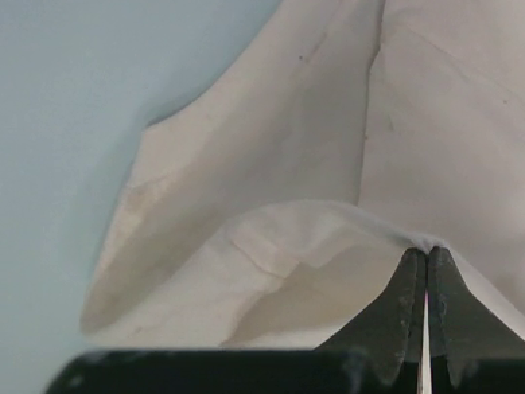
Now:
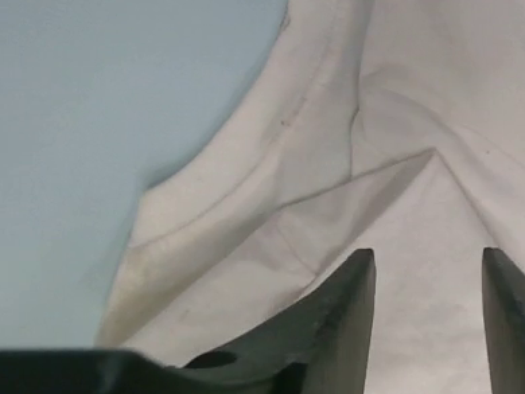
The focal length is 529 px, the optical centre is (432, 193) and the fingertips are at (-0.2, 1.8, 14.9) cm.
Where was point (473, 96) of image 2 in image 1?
[494, 44]
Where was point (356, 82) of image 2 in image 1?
[378, 21]
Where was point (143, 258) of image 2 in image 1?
[143, 200]
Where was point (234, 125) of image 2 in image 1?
[249, 59]
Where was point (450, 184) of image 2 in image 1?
[466, 131]
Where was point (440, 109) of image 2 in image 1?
[461, 56]
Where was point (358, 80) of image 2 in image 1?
[381, 19]
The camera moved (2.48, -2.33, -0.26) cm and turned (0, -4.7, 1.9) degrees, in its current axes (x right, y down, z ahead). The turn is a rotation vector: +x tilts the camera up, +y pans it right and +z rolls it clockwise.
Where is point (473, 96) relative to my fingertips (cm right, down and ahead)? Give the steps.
In image 1: (494, 44)
Lens distortion: small
Without the rotation = (494, 44) rotated by (0, 4.7, -1.9) degrees = (533, 39)
Shift in x = 533 − 473 = 60 px
Pixels from centre = 533 − 432 = 101 px
Depth = (focal length × move right − pixels from centre × move ahead) ÷ shift = (529 × 2.48 − 101 × (-0.26)) ÷ 60 = (1311.92 − (-26.26)) ÷ 60 = 1338.18 ÷ 60 = 22.3 cm
Right of the camera = (x − centre x) × depth ÷ focal length = (473 − 432) × 22.3 ÷ 529 = 1.7 cm
Down from the camera = (y − centre y) × depth ÷ focal length = (96 − 193) × 22.3 ÷ 529 = -4.1 cm
From the fingertips = (right, down, depth) − fingertips = (1.7, -4.1, 22.3) − (-0.2, 1.8, 14.9) = (1.9, -5.9, 7.4) cm
If I closed now, would that point be between the fingertips? no
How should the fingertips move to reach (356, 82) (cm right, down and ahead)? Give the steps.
In image 1: (378, 21)
Lens distortion: small
Without the rotation = (378, 21) rotated by (0, 4.7, -1.9) degrees = (416, 23)
Shift in x = 416 − 356 = 60 px
Pixels from centre = 416 − 432 = -16 px
Depth = (focal length × move right − pixels from centre × move ahead) ÷ shift = (529 × 2.48 − (-16) × (-0.26)) ÷ 60 = (1311.92 − 4.16) ÷ 60 = 1307.76 ÷ 60 = 21.8 cm
Right of the camera = (x − centre x) × depth ÷ focal length = (356 − 432) × 21.8 ÷ 529 = -3.1 cm
Down from the camera = (y − centre y) × depth ÷ focal length = (82 − 193) × 21.8 ÷ 529 = -4.6 cm
From the fingertips = (right, down, depth) − fingertips = (-3.1, -4.6, 21.8) − (-0.2, 1.8, 14.9) = (-2.9, -6.4, 6.9) cm
If I closed now, would that point be between the fingertips? no
